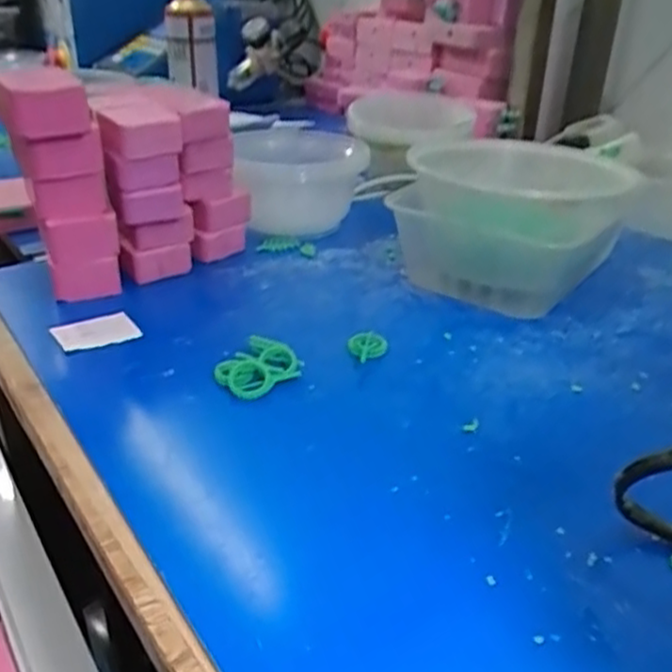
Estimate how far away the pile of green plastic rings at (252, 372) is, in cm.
41.8
